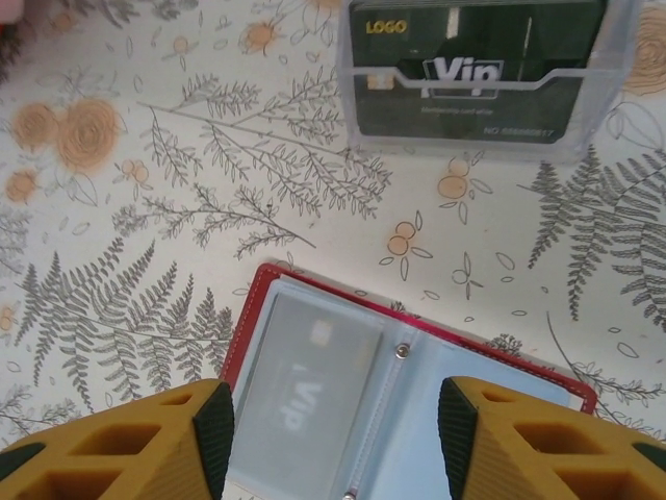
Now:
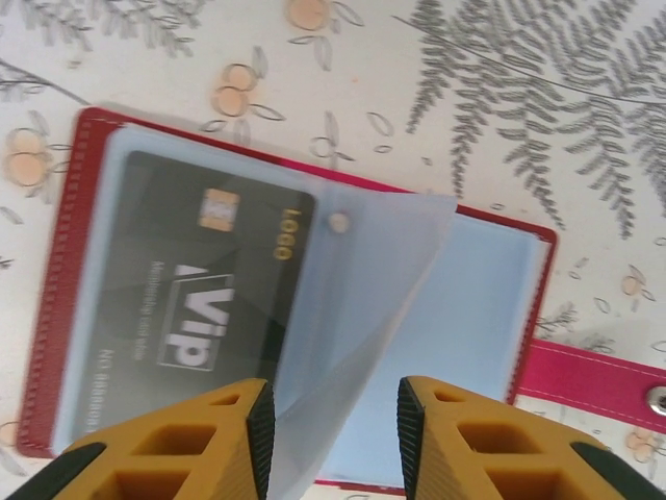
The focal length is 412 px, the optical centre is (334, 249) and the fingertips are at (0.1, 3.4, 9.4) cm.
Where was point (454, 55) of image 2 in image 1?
[569, 209]
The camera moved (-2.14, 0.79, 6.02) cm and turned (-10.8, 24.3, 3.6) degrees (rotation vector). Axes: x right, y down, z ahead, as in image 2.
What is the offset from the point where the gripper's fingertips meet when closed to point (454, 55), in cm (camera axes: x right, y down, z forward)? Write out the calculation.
Same point in image 1: (569, 209)
Lens distortion: small
Without the rotation = (569, 209) rotated by (10.8, -24.3, -3.6) degrees = (372, 129)
Disparity in x = 372 − 454 = -82 px
Pixels from centre = 372 − 334 = 38 px
Depth = (focal length × move right − pixels from centre × move ahead) / disparity = (412 × (-2.14) − 38 × 6.02) / (-82) = (-881.68 − 228.76) / (-82) = -1110.44 / (-82) = 13.5 cm
Right of the camera = (x − centre x) × depth / focal length = (454 − 334) × 13.5 / 412 = 3.9 cm
Down from the camera = (y − centre y) × depth / focal length = (55 − 249) × 13.5 / 412 = -6.4 cm
Offset = (right, down, depth) − fingertips = (3.9, -6.4, 13.5) − (0.1, 3.4, 9.4) = (3.8, -9.8, 4.1) cm
If I closed now, would that point be between the fingertips? no
